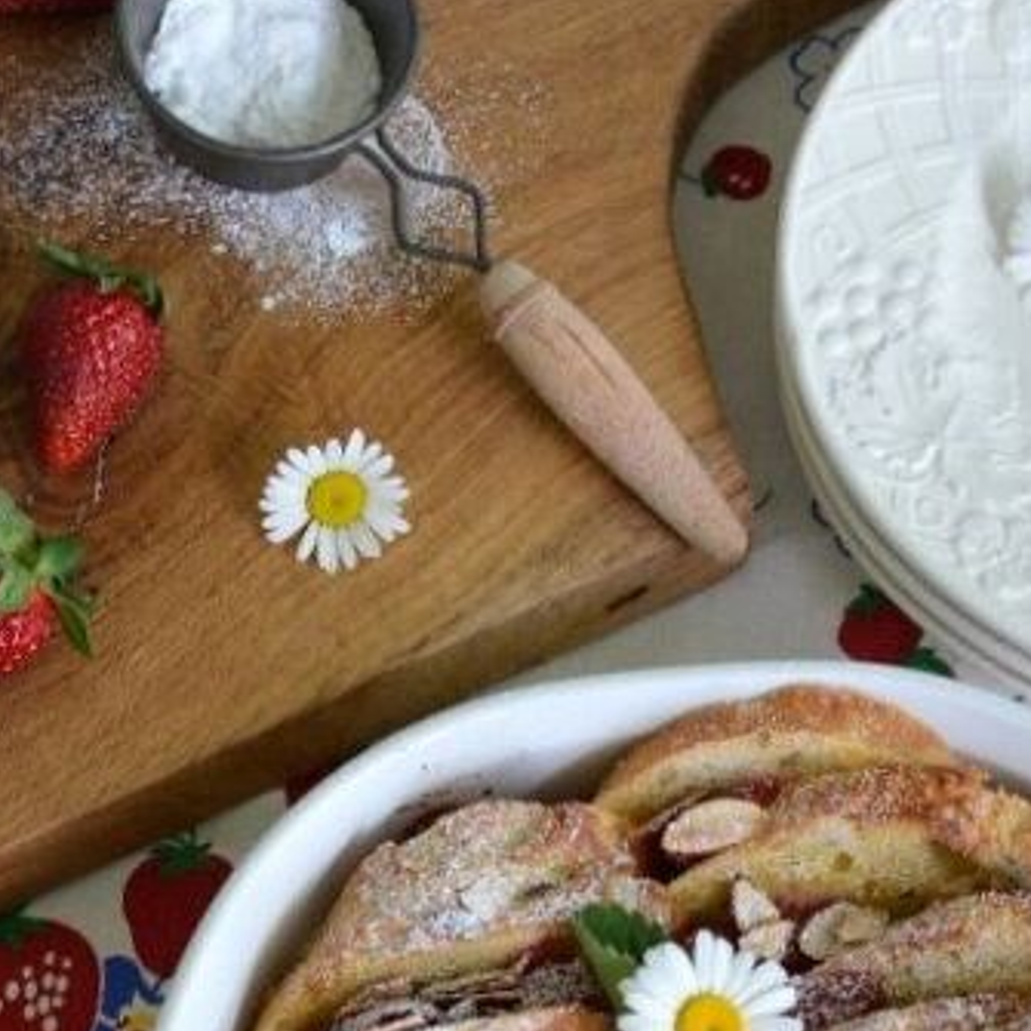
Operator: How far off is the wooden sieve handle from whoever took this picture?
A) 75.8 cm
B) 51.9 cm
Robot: A)
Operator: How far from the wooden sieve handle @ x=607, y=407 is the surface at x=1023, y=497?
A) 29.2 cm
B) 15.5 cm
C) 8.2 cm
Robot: C)
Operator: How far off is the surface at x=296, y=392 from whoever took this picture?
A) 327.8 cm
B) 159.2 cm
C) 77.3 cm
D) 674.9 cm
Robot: C)
